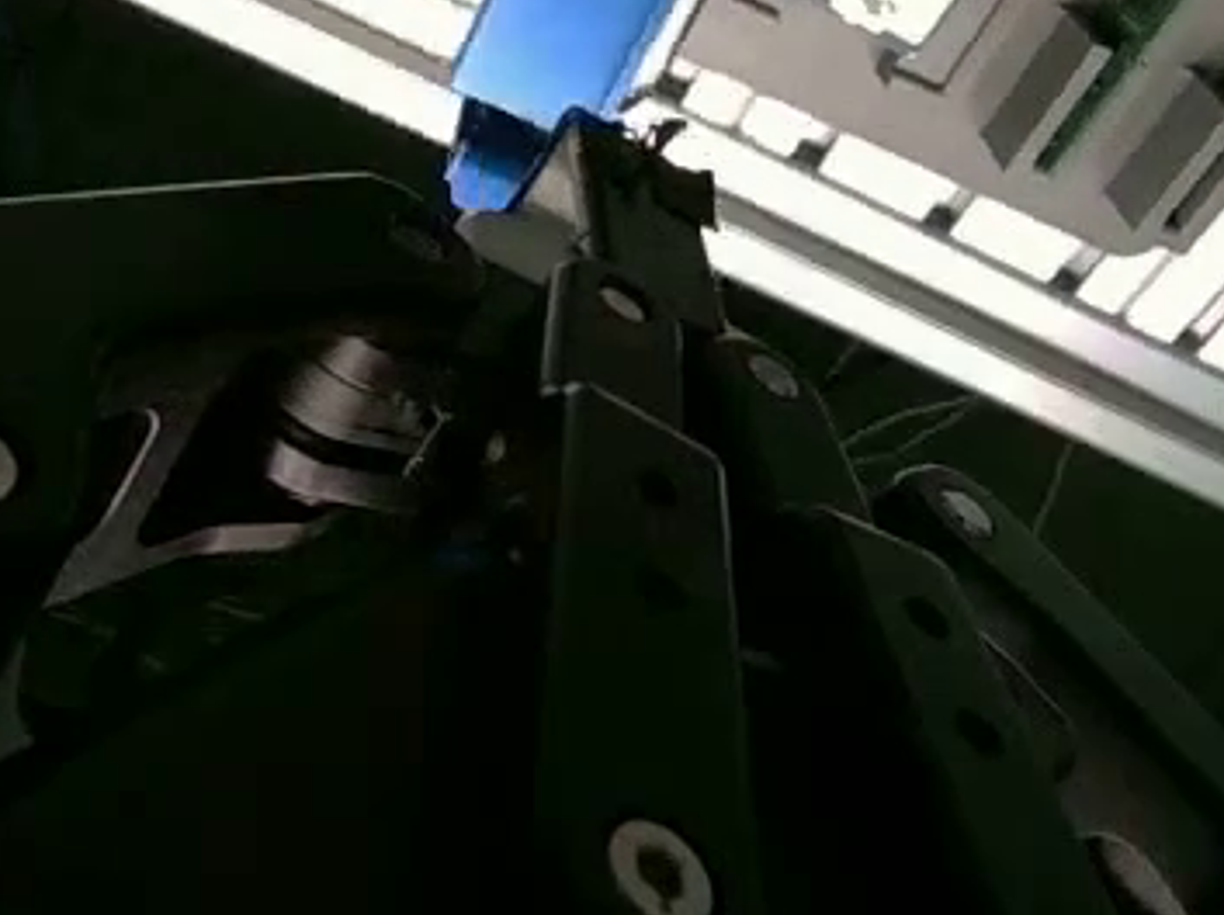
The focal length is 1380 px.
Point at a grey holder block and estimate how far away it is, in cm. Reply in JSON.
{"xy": [1045, 91], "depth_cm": 30.7}
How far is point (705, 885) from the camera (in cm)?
6.6
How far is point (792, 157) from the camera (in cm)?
35.0
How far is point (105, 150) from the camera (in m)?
1.26
